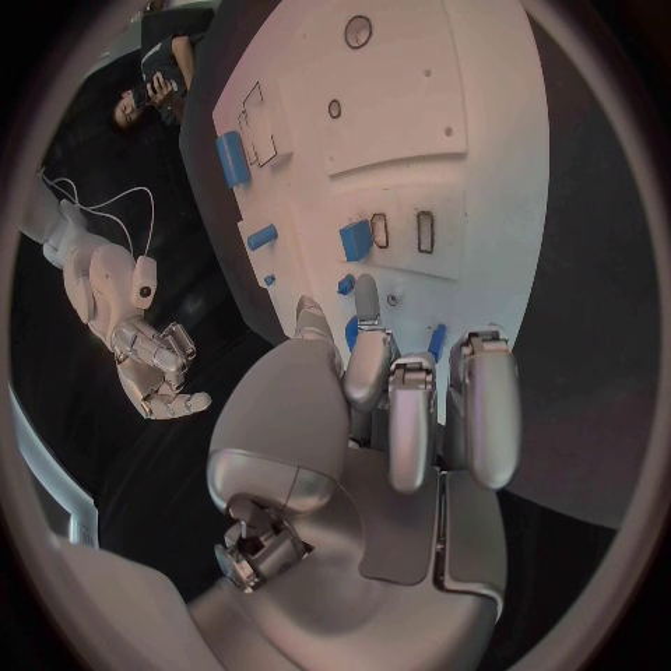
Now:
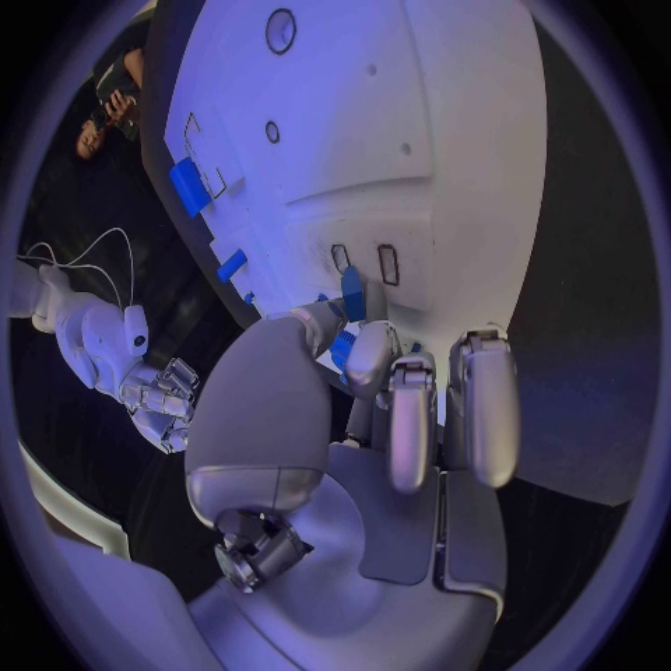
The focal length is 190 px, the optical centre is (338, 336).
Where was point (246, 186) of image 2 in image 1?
[292, 161]
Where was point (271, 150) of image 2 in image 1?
[330, 124]
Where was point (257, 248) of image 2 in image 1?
[291, 222]
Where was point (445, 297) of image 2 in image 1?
[472, 267]
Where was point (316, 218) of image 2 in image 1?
[361, 190]
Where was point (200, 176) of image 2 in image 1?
[245, 149]
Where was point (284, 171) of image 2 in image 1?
[339, 143]
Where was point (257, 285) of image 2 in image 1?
[281, 264]
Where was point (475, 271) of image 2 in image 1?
[500, 240]
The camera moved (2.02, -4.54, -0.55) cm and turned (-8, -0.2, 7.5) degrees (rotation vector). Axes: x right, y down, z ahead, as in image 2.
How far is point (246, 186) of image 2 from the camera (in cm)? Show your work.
In image 1: (292, 161)
Lens distortion: too large to triangulate
Depth by eye ~ 14.4 cm
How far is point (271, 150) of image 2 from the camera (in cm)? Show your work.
In image 1: (330, 124)
Lens distortion: too large to triangulate
Depth by eye ~ 9.9 cm
